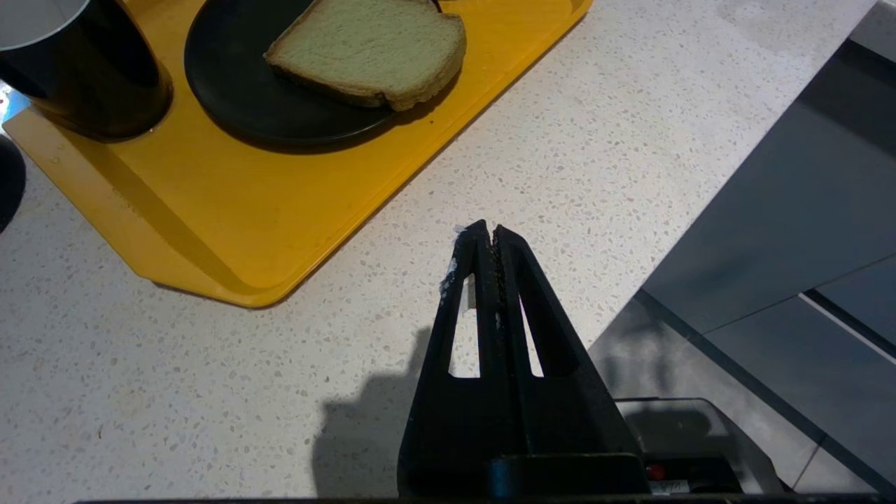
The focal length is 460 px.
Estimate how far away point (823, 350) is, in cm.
77.6
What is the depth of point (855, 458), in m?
0.959
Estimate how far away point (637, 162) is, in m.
0.338
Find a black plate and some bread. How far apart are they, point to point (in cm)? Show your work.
Black plate: at (231, 105), depth ~ 33.9 cm
Bread: at (367, 50), depth ~ 34.5 cm
Offset in the image plane ~ 11.0 cm
Depth offset = 34.5 - 33.9 = 0.6 cm
Total distance = sqrt(offset in the image plane**2 + depth offset**2) = sqrt(11.0**2 + 0.6**2) = 11.0 cm
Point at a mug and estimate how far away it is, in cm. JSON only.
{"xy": [83, 77], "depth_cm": 29.4}
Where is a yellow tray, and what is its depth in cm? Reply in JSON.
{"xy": [280, 209], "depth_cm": 32.3}
